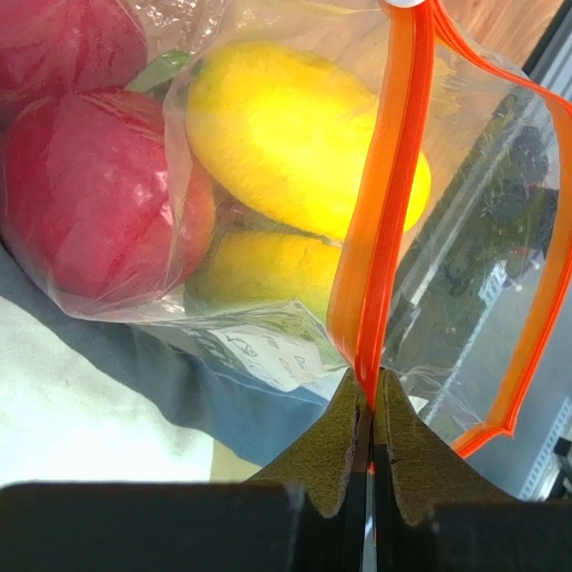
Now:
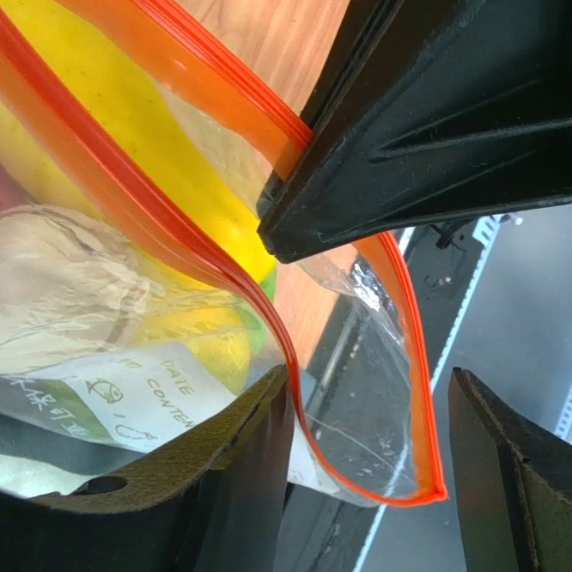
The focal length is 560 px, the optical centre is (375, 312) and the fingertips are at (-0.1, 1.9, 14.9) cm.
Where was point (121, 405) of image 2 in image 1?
[256, 359]
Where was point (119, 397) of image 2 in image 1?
[254, 354]
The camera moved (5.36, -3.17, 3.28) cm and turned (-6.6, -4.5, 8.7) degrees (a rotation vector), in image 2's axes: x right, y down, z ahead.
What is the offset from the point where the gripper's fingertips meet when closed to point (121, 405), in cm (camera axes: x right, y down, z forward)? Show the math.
Match in image 1: (256, 359)
Lens distortion: small
With the camera's turn undone = (256, 359) rotated by (6.6, 4.5, -8.7) degrees = (305, 308)
Disparity in x = 305 - 121 = 184 px
Pixels from centre = 305 - 375 = -70 px
Depth = (focal length * move right - pixels from centre * move ahead) / disparity = (560 * 5.36 - (-70) * 3.28) / 184 = (3001.6 - (-229.6)) / 184 = 3231.2 / 184 = 17.6 cm
Right of the camera = (x - centre x) * depth / focal length = (121 - 375) * 17.6 / 560 = -8.0 cm
Down from the camera = (y - centre y) * depth / focal length = (405 - 312) * 17.6 / 560 = 2.9 cm
Offset = (right, down, depth) - fingertips = (-8.0, 2.9, 17.6) - (-0.1, 1.9, 14.9) = (-7.9, 1.0, 2.7) cm
Would closing now pinch that exact spot? no
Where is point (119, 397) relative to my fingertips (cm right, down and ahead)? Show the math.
Match in image 1: (254, 354)
Lens distortion: small
With the camera's turn undone = (254, 354) rotated by (6.6, 4.5, -8.7) degrees = (302, 304)
Disparity in x = 302 - 119 = 183 px
Pixels from centre = 302 - 375 = -73 px
Depth = (focal length * move right - pixels from centre * move ahead) / disparity = (560 * 5.36 - (-73) * 3.28) / 183 = (3001.6 - (-239.44)) / 183 = 3241.04 / 183 = 17.7 cm
Right of the camera = (x - centre x) * depth / focal length = (119 - 375) * 17.7 / 560 = -8.1 cm
Down from the camera = (y - centre y) * depth / focal length = (397 - 312) * 17.7 / 560 = 2.7 cm
Offset = (right, down, depth) - fingertips = (-8.1, 2.7, 17.7) - (-0.1, 1.9, 14.9) = (-8.0, 0.8, 2.8) cm
Would closing now pinch that exact spot? no
